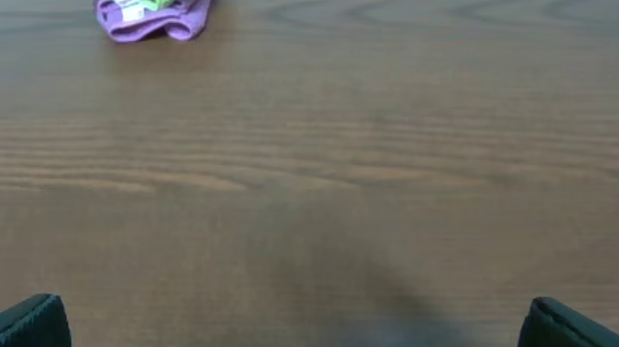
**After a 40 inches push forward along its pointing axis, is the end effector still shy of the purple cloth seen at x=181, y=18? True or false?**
False

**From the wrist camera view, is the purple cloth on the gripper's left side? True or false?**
True

